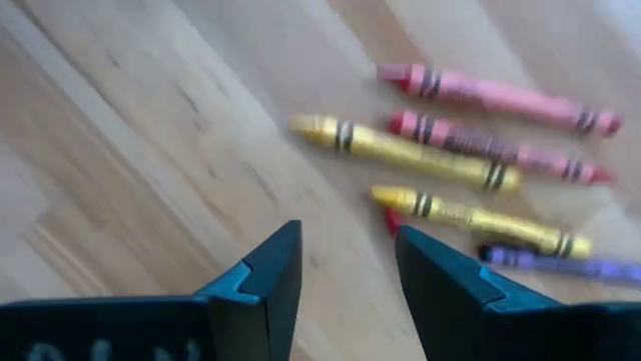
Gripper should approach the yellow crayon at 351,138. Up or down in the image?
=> up
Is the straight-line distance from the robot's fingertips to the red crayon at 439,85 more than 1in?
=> Yep.
